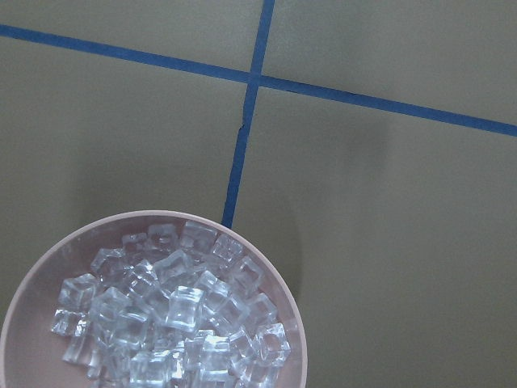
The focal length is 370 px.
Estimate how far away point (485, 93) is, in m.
0.347
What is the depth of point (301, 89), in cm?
34.2
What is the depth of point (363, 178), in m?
0.345
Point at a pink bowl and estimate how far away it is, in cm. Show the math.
Pixel: (57, 262)
Edge pixels: (13, 299), (293, 299)
Apparent span = 293 - 13 = 280 px
Real span ≈ 18.4 cm
Depth = focal length × real span / apparent span = 370 × 18.4 / 280 = 24.3 cm
